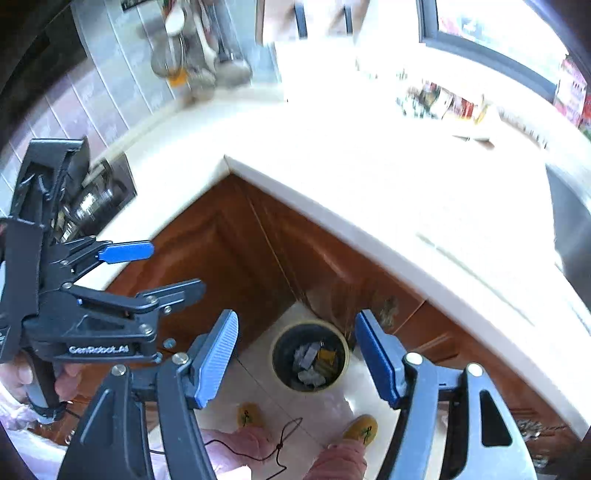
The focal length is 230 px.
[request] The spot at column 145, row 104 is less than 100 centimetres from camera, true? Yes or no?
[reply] Yes.
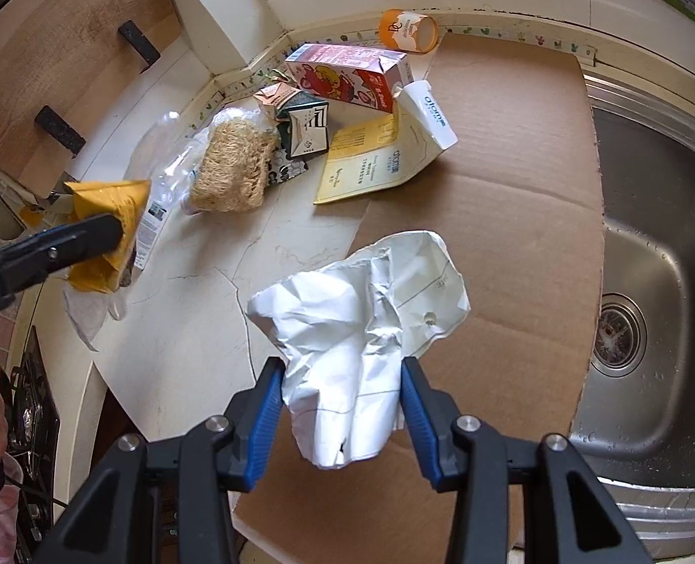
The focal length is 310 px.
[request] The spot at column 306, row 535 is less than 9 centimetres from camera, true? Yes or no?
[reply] No.
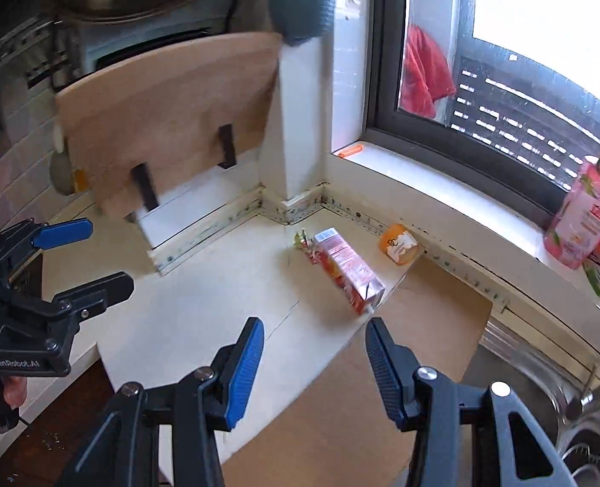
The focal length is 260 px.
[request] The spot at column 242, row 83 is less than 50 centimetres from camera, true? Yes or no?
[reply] Yes.
